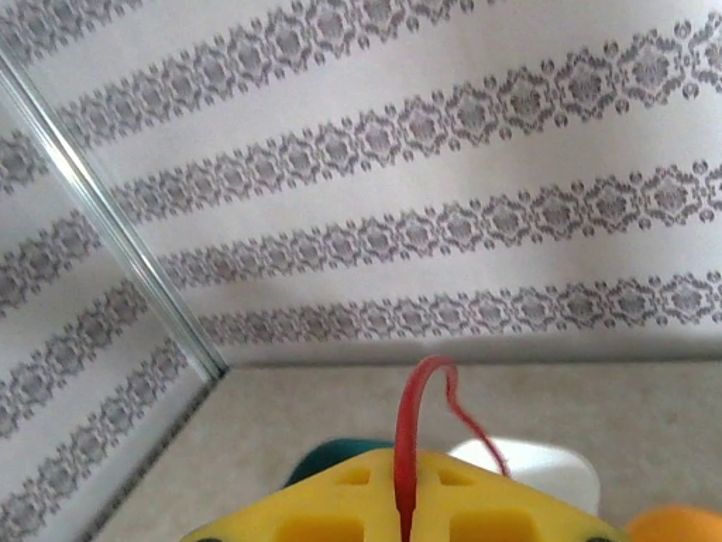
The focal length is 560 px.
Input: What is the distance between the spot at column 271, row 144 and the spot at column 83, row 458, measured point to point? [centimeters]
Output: ~56.3 centimetres.
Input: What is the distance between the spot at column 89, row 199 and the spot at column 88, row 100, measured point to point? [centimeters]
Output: ~16.4 centimetres.
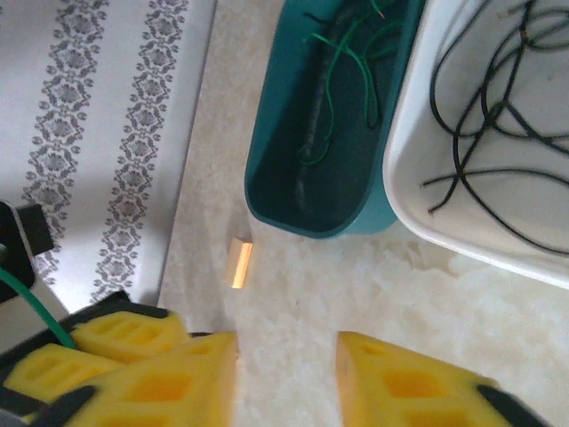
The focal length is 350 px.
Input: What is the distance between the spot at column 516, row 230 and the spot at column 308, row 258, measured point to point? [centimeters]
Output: ~19.4 centimetres.
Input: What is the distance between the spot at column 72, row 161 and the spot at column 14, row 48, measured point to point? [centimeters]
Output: ~18.5 centimetres.
